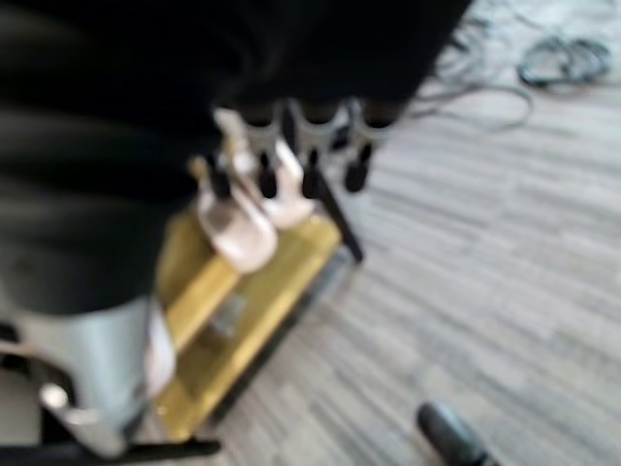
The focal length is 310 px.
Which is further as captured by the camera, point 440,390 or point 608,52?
point 608,52

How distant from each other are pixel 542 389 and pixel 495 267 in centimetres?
20.2

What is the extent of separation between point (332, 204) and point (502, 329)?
0.346 m

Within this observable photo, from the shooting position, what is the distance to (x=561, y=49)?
2.330 feet

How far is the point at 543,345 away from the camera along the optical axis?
47.1 centimetres

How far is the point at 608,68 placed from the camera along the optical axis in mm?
639

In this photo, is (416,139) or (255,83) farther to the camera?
(416,139)

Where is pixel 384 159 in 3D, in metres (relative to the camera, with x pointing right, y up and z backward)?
(0.223, 0.226, -0.780)

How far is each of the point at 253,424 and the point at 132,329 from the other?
62.4 centimetres

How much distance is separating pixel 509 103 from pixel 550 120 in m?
0.100

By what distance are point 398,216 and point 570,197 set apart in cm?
29.9

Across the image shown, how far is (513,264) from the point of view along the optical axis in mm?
541

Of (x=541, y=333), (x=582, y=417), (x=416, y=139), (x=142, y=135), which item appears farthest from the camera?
(x=416, y=139)

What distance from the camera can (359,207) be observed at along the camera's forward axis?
0.741 metres

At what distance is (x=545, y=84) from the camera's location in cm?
68.5

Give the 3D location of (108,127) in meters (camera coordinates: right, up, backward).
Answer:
(-0.028, 0.018, -0.045)

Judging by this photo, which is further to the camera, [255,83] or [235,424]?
[235,424]

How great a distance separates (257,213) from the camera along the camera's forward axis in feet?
1.554

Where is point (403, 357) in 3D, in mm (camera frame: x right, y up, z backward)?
(189, -196, -546)

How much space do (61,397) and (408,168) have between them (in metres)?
0.771

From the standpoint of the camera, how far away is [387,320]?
586 mm

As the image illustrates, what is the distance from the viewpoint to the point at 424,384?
0.513 meters

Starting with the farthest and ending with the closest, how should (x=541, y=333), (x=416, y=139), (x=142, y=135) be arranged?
(x=416, y=139)
(x=541, y=333)
(x=142, y=135)
